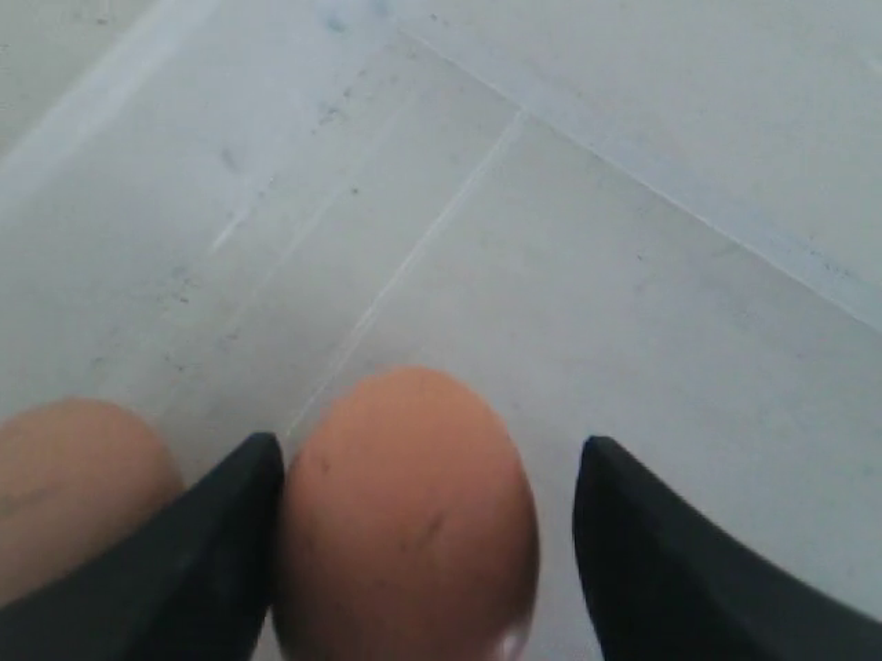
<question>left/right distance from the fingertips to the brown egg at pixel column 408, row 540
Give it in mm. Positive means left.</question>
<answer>4</answer>
